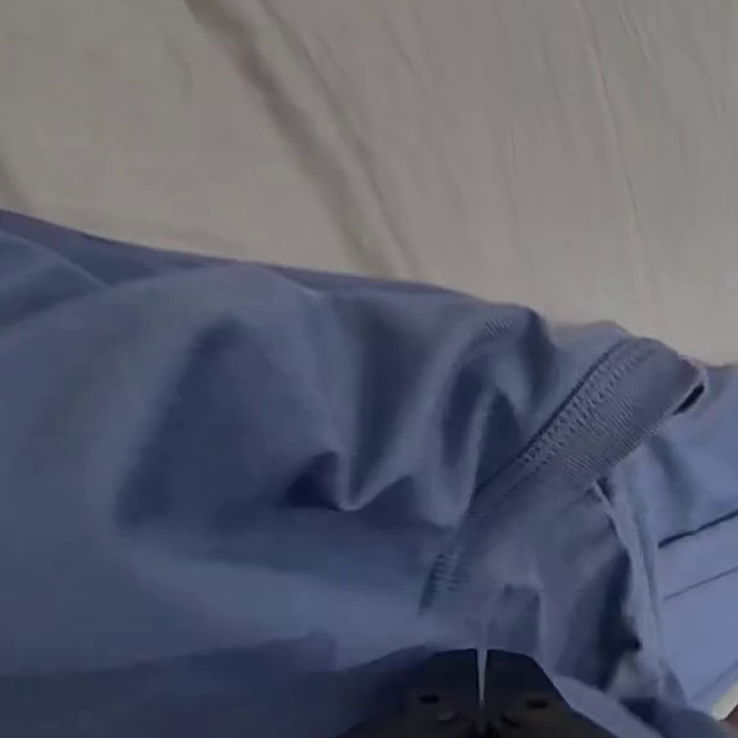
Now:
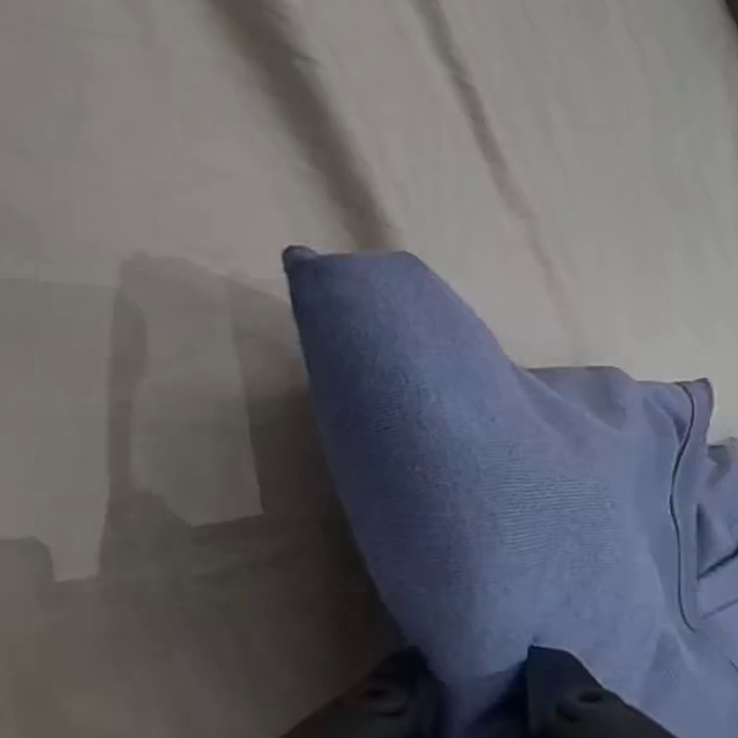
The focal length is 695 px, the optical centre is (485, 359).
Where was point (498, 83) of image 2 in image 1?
out of view
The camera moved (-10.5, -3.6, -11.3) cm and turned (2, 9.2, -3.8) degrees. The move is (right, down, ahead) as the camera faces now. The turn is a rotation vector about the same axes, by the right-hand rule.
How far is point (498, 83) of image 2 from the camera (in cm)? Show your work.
Same point in image 1: out of view, so can't triangulate
Depth ≈ 27.9 cm
